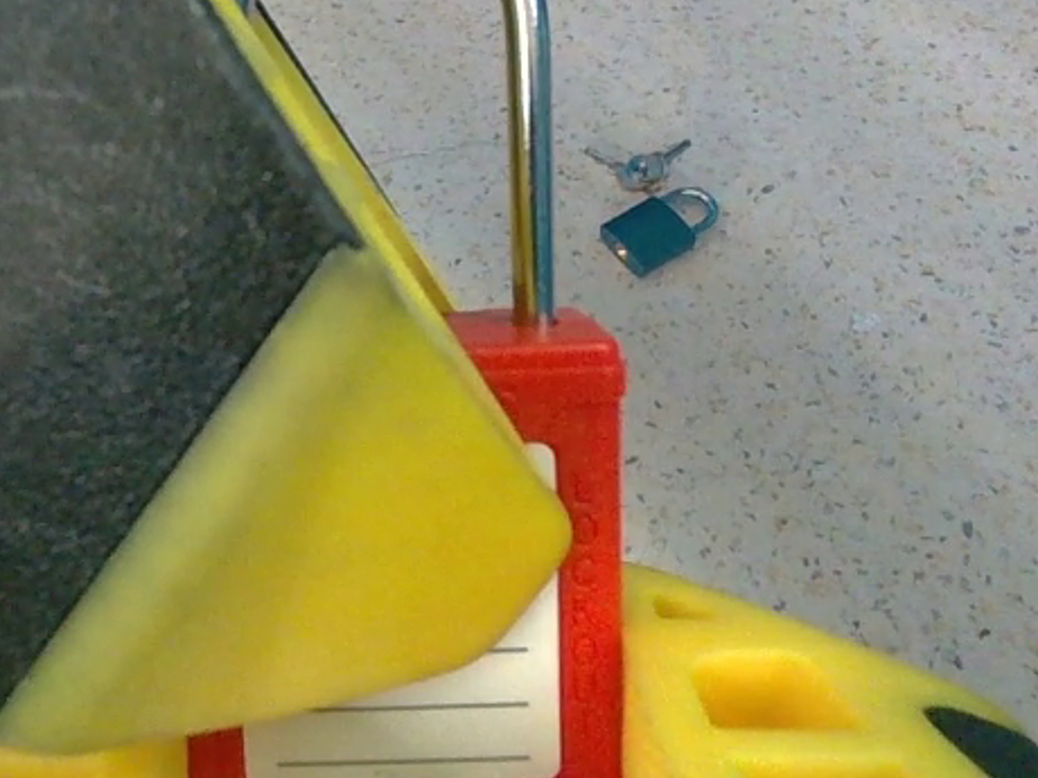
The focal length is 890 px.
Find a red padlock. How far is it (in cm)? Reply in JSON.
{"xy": [515, 734], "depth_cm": 7.0}
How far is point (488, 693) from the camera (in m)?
0.07
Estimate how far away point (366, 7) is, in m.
0.43
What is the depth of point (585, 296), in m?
0.32
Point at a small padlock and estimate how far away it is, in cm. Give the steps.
Location: (651, 233)
Edge pixels: (647, 199), (679, 256)
Size in pixels = sqrt((679 - 647)^2 + (256 - 199)^2) = 65 px
Real size: about 2.5 cm
Depth = focal length * real size / size in pixels = 890 * 2.5 / 65 = 34.2 cm
